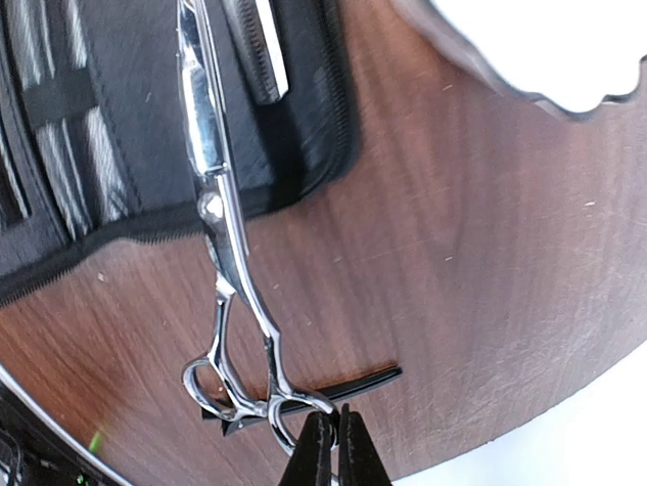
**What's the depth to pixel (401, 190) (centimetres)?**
14.1 cm

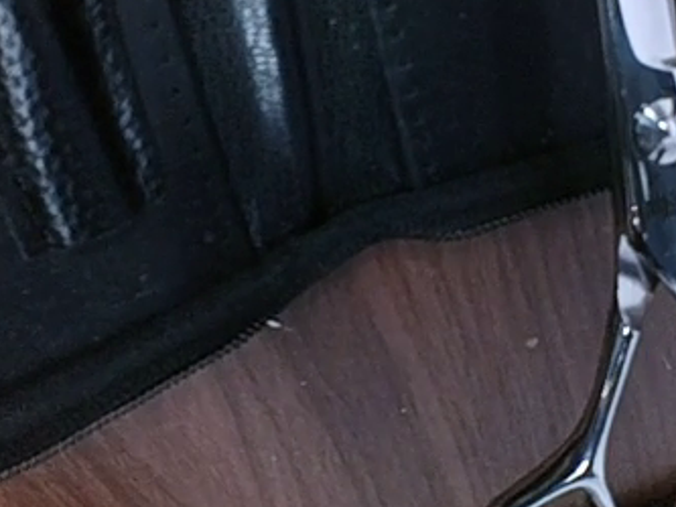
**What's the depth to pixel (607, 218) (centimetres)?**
14.1 cm

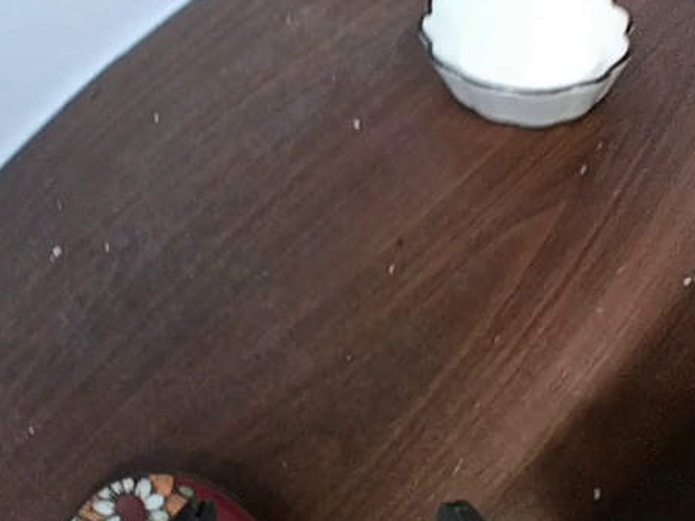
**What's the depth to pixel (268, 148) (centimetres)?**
36.0 cm

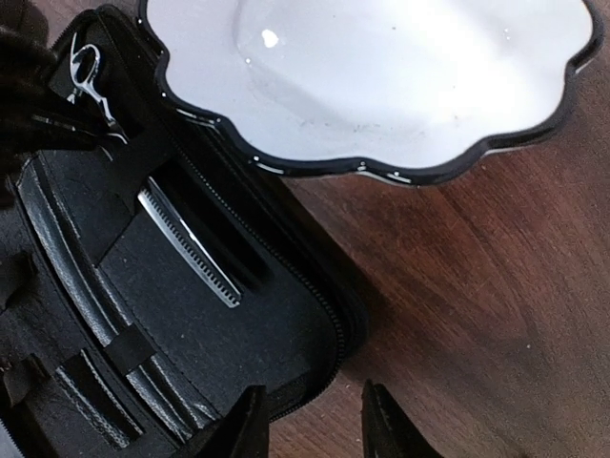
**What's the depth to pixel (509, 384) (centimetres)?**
10.8 cm

